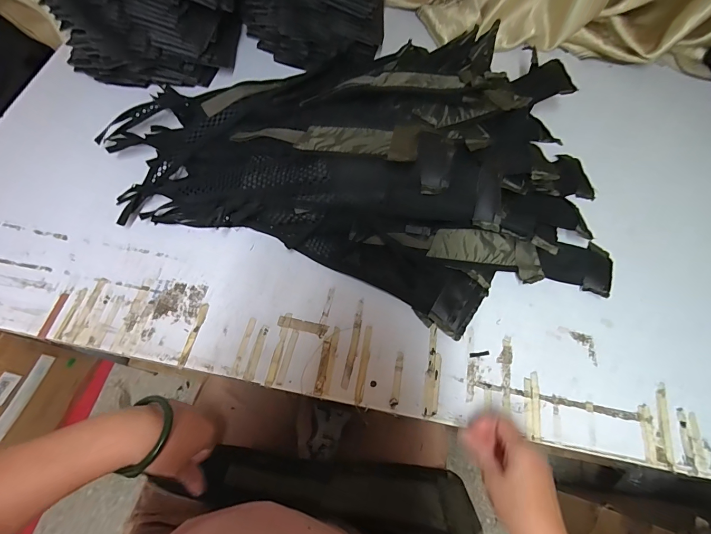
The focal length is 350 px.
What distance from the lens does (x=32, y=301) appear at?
0.474m

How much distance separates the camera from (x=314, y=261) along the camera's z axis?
0.525 meters

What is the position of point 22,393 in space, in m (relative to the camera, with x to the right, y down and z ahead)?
(-0.813, 0.308, 0.859)

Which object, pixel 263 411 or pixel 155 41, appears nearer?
pixel 263 411

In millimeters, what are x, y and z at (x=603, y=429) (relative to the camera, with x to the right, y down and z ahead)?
(312, 205, 443)

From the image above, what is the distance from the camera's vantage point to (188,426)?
374 mm

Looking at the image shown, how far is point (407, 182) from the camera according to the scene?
0.454 m

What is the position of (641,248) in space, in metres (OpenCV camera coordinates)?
(0.451, -0.030, 0.556)

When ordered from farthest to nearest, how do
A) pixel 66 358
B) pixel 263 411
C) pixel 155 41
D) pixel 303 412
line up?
pixel 66 358 > pixel 303 412 > pixel 155 41 > pixel 263 411

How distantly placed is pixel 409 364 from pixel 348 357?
0.266 ft

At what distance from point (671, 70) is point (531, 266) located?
0.598 m

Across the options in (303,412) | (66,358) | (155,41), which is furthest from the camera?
(66,358)

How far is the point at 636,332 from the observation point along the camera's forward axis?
49.9 centimetres

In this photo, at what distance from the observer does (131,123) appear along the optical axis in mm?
561

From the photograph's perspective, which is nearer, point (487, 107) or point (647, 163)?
point (487, 107)

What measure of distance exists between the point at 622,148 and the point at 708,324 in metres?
0.474

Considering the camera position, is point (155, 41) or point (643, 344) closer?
point (643, 344)

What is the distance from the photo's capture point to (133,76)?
616mm

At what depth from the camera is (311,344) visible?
18.55 inches

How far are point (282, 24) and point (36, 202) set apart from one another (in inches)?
19.44

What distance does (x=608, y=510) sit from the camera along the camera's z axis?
73.7 cm

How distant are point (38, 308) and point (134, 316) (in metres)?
0.126

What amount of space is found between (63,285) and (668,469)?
2.668ft
